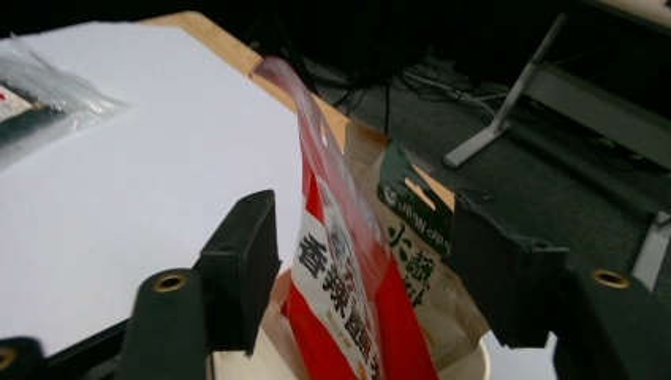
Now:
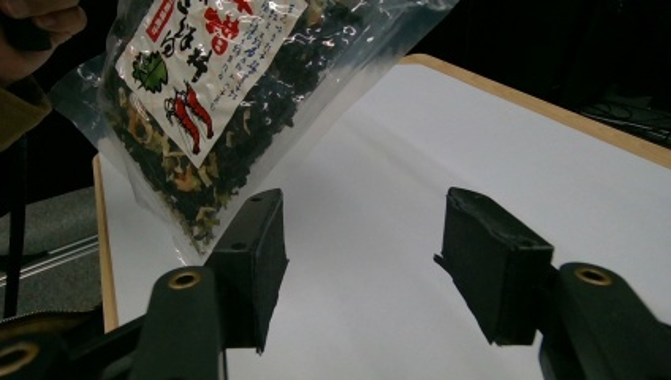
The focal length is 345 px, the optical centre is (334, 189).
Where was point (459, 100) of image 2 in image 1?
[199, 72]
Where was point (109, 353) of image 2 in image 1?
on the gripper
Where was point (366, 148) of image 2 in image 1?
[74, 123]
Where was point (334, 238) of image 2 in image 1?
out of view
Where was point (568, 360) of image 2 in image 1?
on the gripper
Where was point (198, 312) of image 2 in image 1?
on the gripper
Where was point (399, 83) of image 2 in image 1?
[146, 48]
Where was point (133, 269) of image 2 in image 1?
out of view
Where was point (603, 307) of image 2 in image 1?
on the gripper
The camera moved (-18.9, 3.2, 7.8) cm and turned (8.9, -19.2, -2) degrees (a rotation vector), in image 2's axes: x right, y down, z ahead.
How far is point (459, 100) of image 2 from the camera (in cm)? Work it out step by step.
Match in image 1: (199, 72)
Lens distortion: small
With the camera's turn undone = (199, 72) rotated by (-8.9, 19.2, 2) degrees = (326, 133)
Parallax in x = 326 - 459 = -133 px
Pixels from centre = 326 - 334 = -8 px
Depth = (focal length · move right - pixels from centre · move ahead) / parallax = (345 · (-18.9) - (-8) · 7.8) / (-133) = (-6520.5 - (-62.4)) / (-133) = -6458.1 / (-133) = 48.6 cm
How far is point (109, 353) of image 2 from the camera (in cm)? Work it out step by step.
Match in image 1: it moves with the camera, so can't triangulate
Depth by eye ≈ 6.2 cm
